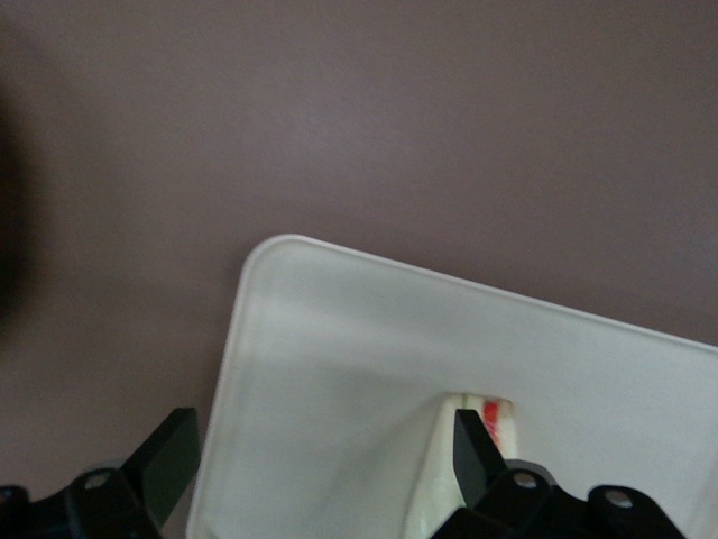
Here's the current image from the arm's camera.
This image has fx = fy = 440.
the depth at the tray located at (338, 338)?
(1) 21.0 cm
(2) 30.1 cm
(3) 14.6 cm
2
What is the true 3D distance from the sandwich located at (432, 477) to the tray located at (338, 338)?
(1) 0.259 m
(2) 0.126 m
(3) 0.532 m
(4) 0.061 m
2
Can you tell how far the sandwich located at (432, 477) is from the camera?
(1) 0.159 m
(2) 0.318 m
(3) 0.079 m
2
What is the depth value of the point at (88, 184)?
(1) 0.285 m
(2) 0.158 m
1
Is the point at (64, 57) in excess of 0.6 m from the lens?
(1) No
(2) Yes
1
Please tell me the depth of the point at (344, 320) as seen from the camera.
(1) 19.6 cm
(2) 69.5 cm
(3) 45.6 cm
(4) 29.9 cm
4
